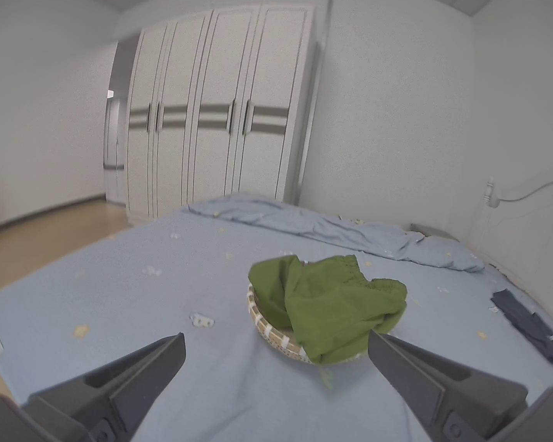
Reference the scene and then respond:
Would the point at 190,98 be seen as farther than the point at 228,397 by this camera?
Yes

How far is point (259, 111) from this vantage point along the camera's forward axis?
1316 millimetres

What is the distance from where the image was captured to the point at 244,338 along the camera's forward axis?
32.5cm

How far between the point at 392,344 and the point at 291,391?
25.9 cm

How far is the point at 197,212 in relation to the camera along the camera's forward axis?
39.59 inches

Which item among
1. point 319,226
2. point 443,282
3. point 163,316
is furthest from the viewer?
point 319,226

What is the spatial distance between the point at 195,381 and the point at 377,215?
6.325ft

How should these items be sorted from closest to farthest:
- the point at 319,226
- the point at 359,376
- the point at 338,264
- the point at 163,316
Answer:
the point at 359,376 → the point at 163,316 → the point at 338,264 → the point at 319,226

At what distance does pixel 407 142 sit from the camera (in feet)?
5.192

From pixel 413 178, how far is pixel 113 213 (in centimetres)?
355.0

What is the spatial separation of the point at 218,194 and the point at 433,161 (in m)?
1.957

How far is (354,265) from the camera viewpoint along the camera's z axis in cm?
42.0

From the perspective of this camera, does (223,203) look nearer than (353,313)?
No

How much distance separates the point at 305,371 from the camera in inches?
10.77

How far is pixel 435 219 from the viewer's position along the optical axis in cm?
167.1

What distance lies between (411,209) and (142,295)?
82.45 inches

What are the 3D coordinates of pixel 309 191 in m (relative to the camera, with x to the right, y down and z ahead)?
(0.313, -0.282, 1.900)

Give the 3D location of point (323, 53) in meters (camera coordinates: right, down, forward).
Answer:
(0.428, -1.548, 1.528)

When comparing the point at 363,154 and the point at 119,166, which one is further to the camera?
the point at 119,166

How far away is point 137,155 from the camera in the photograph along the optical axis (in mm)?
1604

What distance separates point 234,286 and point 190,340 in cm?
18.7

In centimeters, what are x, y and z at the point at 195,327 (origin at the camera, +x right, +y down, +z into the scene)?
(-15.2, 19.6, 32.6)

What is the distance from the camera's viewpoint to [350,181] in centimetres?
178.6
